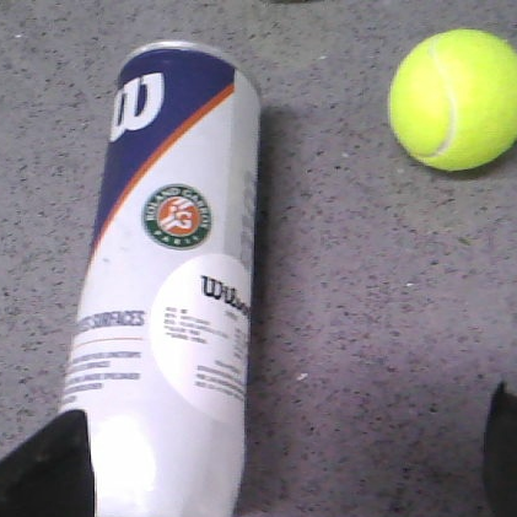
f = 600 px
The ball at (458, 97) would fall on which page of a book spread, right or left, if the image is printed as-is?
right
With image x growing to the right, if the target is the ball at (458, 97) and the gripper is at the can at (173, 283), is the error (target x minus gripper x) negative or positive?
positive
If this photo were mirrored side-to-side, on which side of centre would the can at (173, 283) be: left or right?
right
